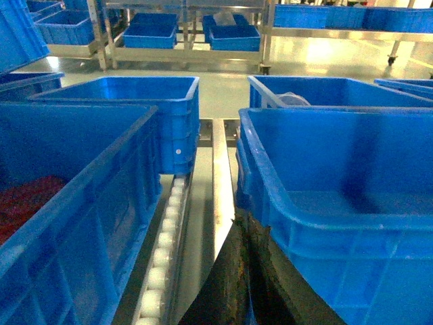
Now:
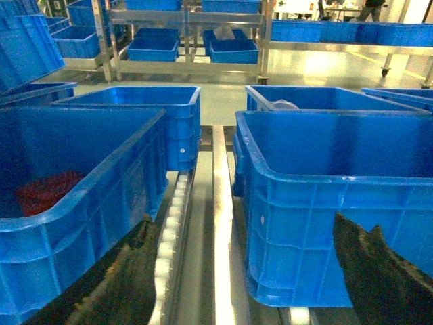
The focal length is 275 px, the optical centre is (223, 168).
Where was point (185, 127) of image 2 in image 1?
[181, 125]
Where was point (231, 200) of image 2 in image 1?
[234, 212]
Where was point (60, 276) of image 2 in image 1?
out of view
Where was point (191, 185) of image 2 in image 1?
[188, 190]
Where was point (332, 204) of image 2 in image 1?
[379, 252]
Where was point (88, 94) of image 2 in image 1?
[72, 86]
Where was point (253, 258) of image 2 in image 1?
hidden
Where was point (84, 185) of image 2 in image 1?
[28, 232]
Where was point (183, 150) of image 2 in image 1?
[178, 151]
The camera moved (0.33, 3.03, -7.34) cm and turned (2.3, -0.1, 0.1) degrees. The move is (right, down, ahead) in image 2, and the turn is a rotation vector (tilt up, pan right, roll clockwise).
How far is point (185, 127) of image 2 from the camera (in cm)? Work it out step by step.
In image 1: (181, 125)
Lens distortion: small
Corrected for the turn = (181, 125) rotated by (-2.3, 0.1, -0.1) degrees = (182, 136)
Disparity in y = 136 - 127 = 9 px, too small to triangulate
Estimated depth ≈ 61.4 cm
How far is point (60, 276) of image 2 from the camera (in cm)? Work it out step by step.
In image 1: out of view, so can't triangulate
Estimated depth ≈ 20.9 cm
